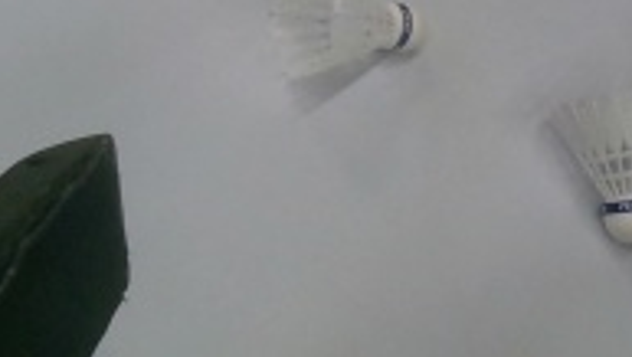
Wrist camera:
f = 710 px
> Is the spot at (73, 63) less than 220 millimeters from the camera?
No.
> Quick one: depth of the spot at (27, 119), in mm? A rough figure will do.
321 millimeters.
> In this picture, how far from the camera is the spot at (512, 185), in mm? A rough figure will do.
380 millimeters.
> Depth of the spot at (335, 221) from the viewer, in mm? A rough figure will do.
344 millimeters.
> Find the distance between the spot at (145, 266) and the camera. Answer in mm. A rough figure will do.
312 millimeters.
> What is the distance between the camera and the spot at (489, 214), in mm? A rough figure will do.
369 millimeters.
